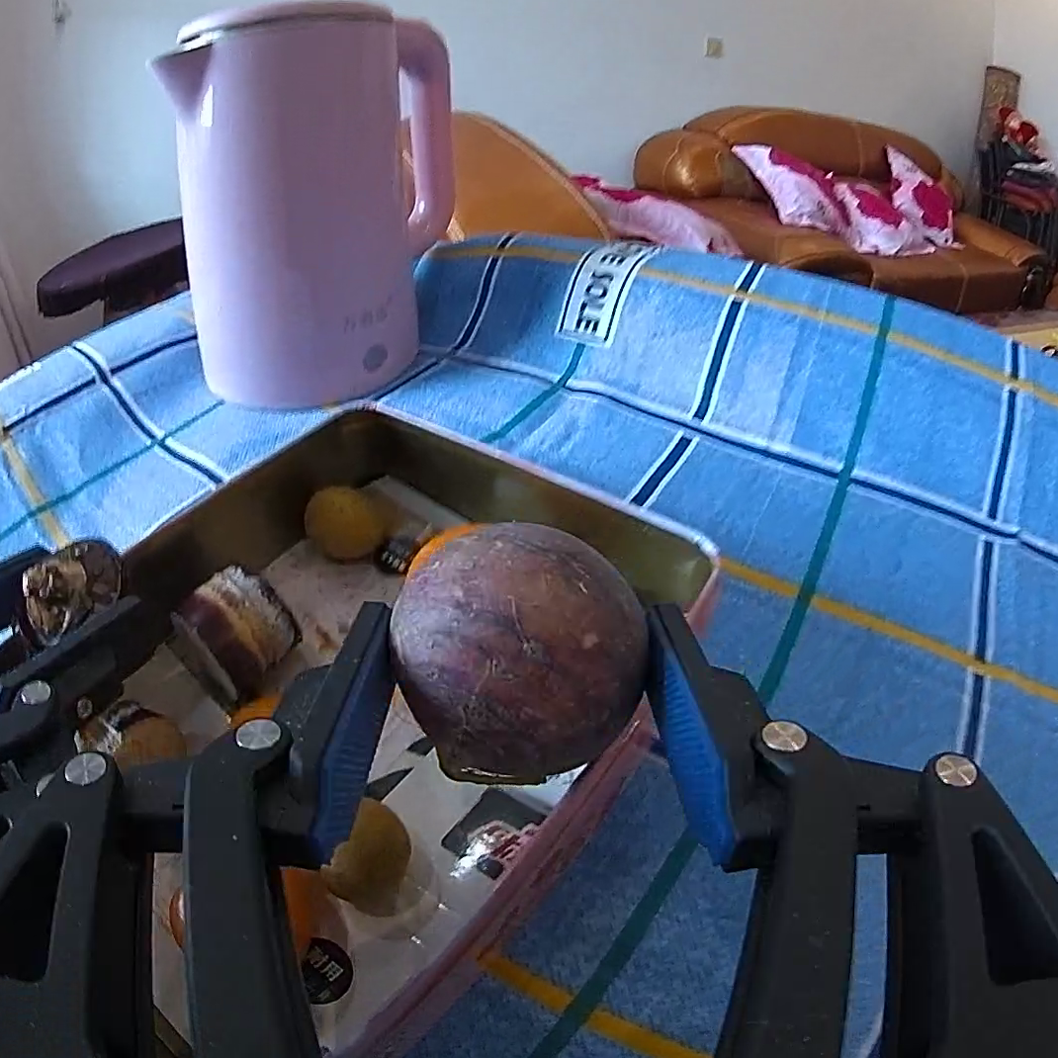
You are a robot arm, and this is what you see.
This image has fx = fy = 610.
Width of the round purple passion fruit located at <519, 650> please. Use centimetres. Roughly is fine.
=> Approximately 4 centimetres
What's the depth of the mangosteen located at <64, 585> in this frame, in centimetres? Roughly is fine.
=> Approximately 12 centimetres
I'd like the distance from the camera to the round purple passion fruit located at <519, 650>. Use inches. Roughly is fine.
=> Approximately 4 inches
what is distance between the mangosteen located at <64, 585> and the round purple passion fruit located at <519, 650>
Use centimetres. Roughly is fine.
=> Approximately 12 centimetres
